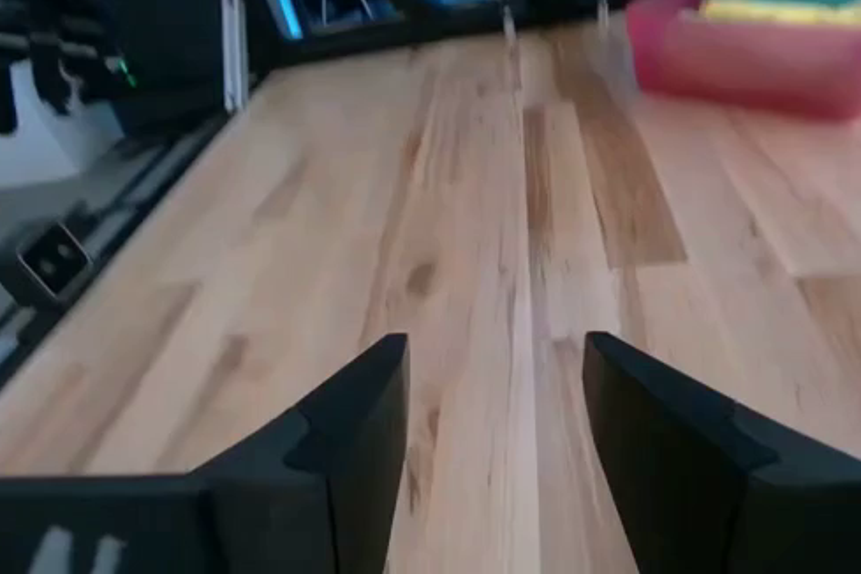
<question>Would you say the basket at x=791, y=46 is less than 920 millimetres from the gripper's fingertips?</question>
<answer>Yes</answer>
